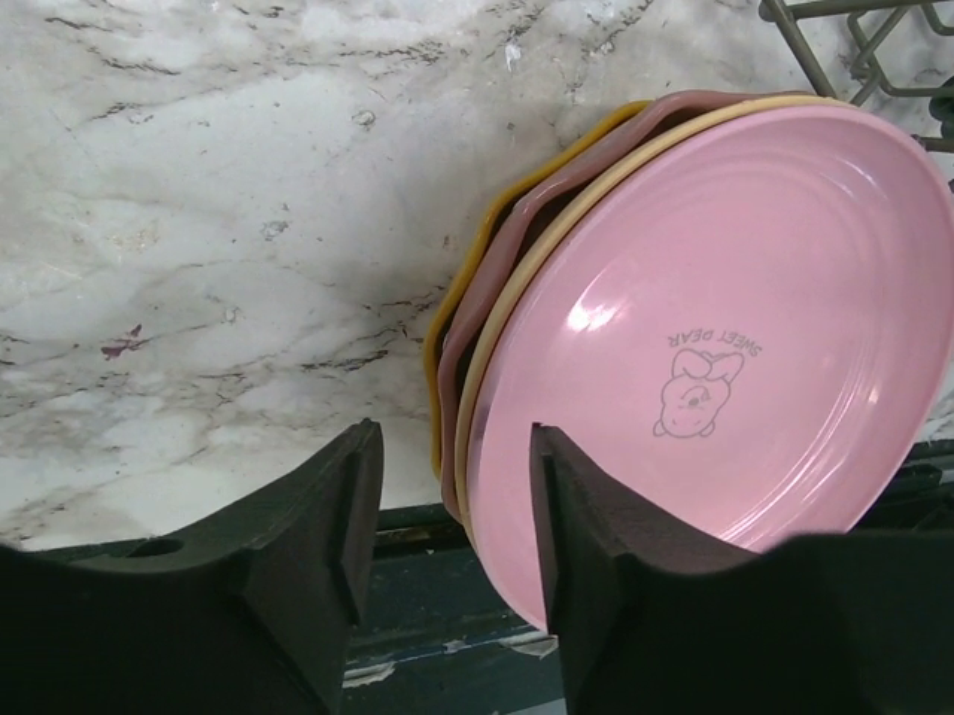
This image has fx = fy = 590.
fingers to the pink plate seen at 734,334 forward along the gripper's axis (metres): 0.062
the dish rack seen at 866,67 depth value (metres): 0.237
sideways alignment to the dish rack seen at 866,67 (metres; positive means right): +0.165
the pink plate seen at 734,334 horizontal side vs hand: right
